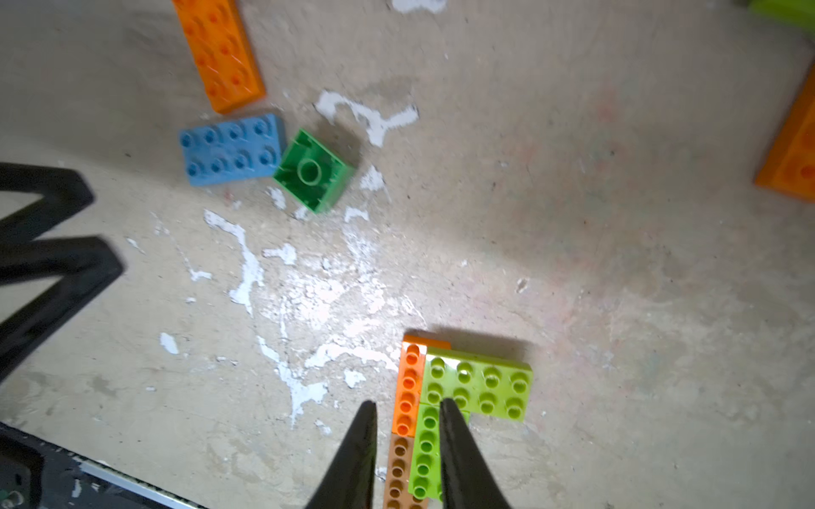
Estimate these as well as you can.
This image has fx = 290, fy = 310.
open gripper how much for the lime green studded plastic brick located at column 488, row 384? about 34 millimeters
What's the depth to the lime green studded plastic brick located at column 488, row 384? about 170 millimeters
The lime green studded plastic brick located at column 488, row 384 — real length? about 62 millimeters
